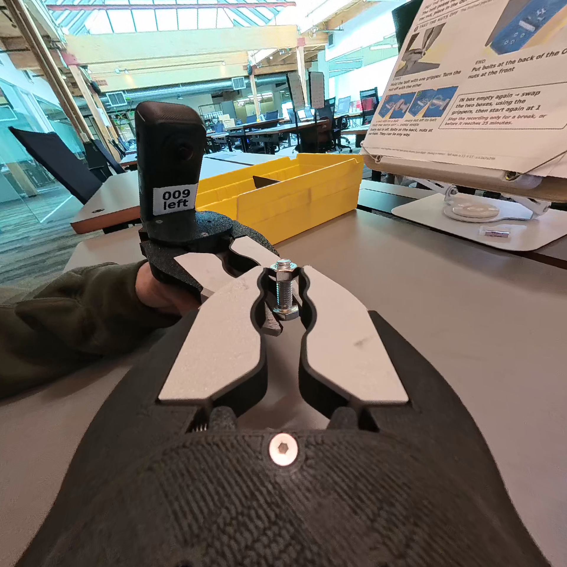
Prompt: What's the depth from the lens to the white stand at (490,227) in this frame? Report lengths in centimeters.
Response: approx. 34.9 cm

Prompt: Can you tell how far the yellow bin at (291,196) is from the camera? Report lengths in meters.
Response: approx. 0.395 m

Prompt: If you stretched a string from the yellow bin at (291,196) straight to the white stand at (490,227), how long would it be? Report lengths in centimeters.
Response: approx. 30.1 cm

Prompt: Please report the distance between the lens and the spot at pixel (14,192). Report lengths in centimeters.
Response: approx. 401.6 cm

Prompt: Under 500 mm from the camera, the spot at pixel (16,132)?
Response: nope

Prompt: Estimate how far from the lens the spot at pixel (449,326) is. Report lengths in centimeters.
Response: approx. 22.6 cm

